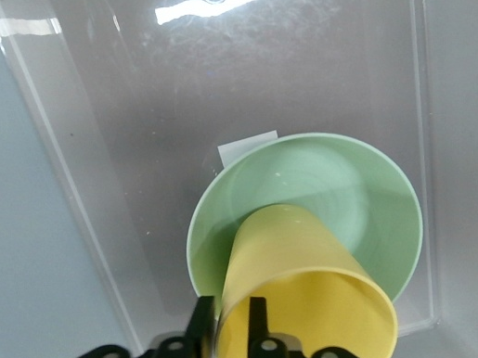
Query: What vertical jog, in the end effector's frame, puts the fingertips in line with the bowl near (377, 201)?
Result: up: 4.5 cm
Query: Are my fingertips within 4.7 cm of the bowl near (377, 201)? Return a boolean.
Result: false
